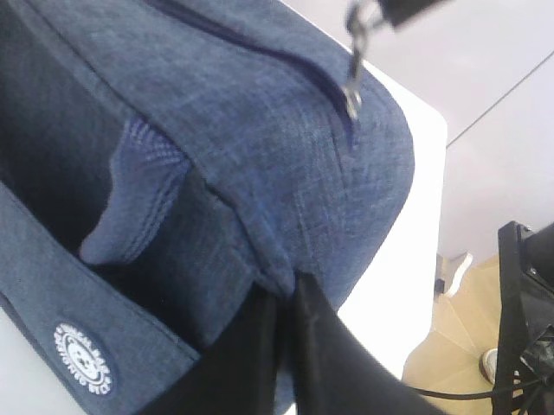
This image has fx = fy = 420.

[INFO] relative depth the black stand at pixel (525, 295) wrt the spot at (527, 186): -74.2 cm
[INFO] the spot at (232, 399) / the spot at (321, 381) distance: 1.5 cm
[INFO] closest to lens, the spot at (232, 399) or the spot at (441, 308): the spot at (232, 399)
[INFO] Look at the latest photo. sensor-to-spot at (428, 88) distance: 103.7 cm
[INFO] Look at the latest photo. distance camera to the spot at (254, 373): 7.2 cm
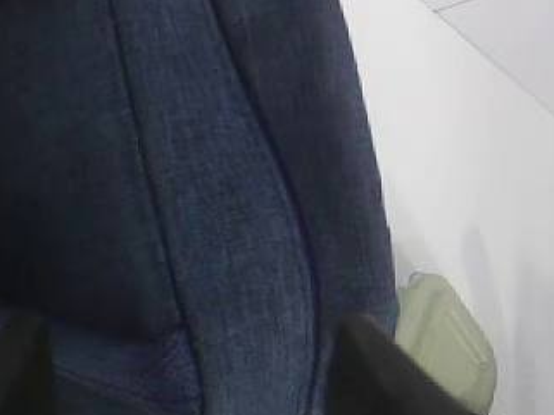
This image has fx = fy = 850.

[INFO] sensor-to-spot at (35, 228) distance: 21.0 cm
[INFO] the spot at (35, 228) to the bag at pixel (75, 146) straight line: 2.6 cm
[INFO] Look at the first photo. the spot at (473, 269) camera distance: 160.8 cm
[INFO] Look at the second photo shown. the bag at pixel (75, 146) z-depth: 20.0 cm
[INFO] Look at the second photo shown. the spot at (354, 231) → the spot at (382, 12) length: 41.2 cm
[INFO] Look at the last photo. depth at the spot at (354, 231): 25.0 cm
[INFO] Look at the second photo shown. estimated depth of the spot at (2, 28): 21.1 cm
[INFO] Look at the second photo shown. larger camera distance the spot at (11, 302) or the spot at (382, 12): the spot at (382, 12)
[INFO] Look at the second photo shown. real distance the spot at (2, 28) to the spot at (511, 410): 57.2 cm
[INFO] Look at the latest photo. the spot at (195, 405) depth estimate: 19.5 cm
